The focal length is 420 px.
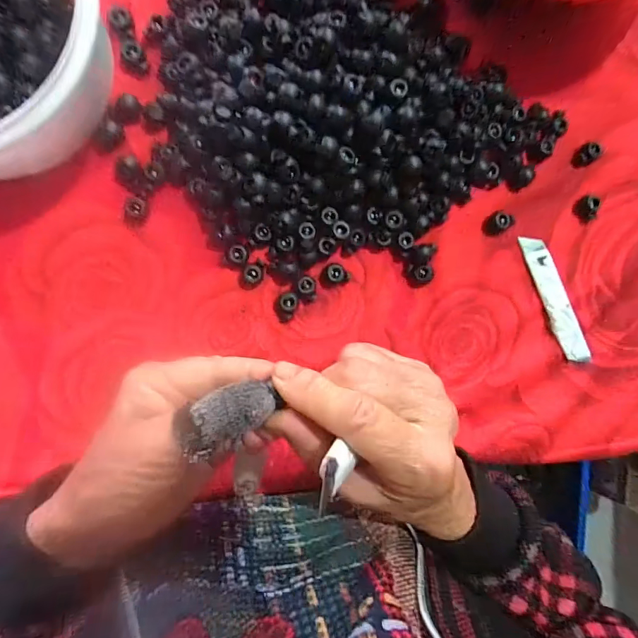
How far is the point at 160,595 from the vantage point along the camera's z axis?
196mm

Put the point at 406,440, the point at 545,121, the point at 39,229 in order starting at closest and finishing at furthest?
the point at 406,440
the point at 39,229
the point at 545,121

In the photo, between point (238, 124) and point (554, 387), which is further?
point (554, 387)

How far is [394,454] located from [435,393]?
0.133 feet

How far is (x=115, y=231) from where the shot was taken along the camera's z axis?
0.28 metres

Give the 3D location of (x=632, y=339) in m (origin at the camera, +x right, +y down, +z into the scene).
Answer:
(0.245, 0.016, 0.326)

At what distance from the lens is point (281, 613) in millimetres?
202

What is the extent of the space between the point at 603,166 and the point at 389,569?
32.1 centimetres

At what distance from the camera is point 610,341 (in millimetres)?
324

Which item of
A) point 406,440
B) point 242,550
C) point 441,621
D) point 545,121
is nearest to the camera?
point 406,440

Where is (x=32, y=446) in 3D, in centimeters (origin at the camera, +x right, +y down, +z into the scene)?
(-18.5, 8.2, 26.8)

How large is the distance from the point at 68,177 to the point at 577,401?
0.40 metres

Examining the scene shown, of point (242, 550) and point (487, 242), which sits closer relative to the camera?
point (242, 550)

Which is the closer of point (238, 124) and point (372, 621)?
point (372, 621)

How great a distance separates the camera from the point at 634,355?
0.33 meters

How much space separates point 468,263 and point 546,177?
3.51 inches

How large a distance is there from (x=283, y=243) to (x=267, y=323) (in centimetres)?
5.7

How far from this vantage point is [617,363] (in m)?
0.33

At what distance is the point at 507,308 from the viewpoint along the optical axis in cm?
31.3

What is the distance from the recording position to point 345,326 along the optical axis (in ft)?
0.99

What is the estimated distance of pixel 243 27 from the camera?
0.27m

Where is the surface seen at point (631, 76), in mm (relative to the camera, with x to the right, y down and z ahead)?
(244, -189, 325)

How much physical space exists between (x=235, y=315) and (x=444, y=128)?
7.50 inches
